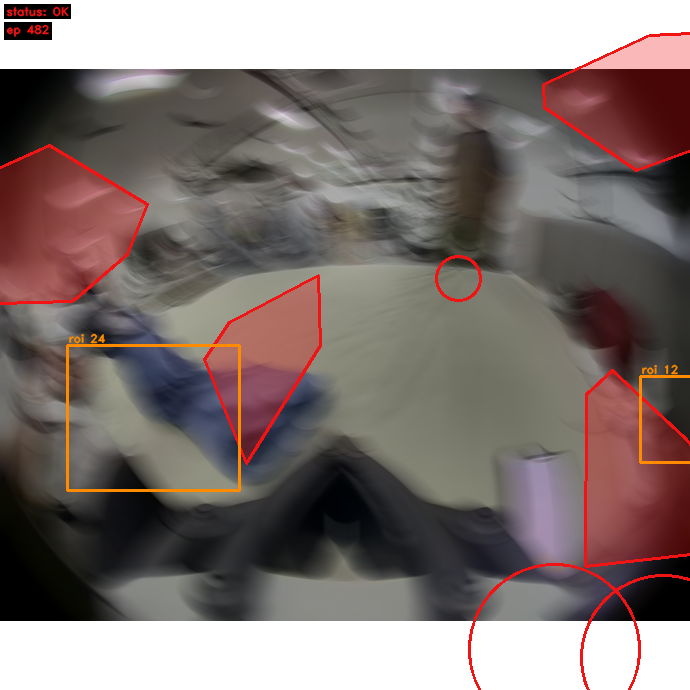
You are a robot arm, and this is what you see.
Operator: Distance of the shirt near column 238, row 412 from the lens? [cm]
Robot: 20.6 cm
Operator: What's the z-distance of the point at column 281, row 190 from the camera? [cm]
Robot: 114.0 cm
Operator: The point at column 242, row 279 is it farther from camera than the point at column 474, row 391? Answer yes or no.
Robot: yes
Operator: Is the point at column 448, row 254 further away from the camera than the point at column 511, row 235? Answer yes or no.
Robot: no
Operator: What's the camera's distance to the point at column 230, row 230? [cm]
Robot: 140.4 cm
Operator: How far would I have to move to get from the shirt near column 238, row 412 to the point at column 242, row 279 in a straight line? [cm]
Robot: 109.4 cm
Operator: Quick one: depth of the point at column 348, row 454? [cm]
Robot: 8.0 cm
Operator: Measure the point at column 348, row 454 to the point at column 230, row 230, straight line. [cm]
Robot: 194.7 cm
